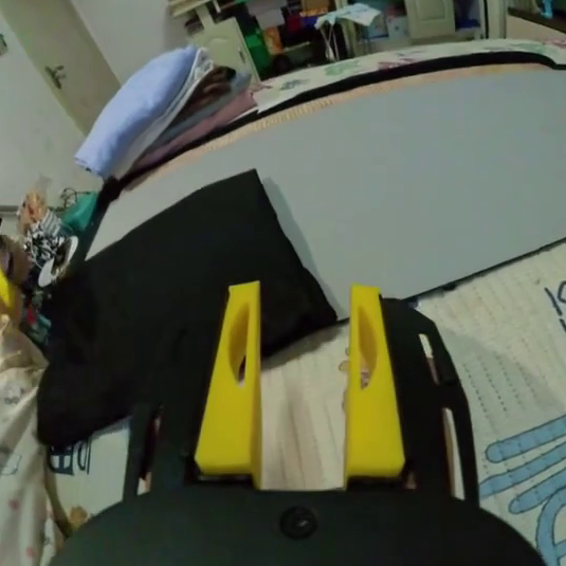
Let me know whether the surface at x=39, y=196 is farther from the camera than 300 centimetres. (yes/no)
No
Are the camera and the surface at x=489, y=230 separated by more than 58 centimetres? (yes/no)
No
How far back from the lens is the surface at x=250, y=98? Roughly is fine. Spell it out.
Ninety-five centimetres
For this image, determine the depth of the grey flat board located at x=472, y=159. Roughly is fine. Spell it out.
Forty-one centimetres
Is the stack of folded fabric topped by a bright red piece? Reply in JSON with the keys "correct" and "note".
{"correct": false, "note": "The piece on top of the folded stack is light blue, not bright red."}
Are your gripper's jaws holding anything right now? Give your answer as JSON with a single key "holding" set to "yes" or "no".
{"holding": "no"}
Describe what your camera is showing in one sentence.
My yellow-and-black gripper is over a patterned bed-like surface, with a dark folded cloth lying partly on a flat grey board, a stack of folded fabric behind it, and a cluttered room in the background.
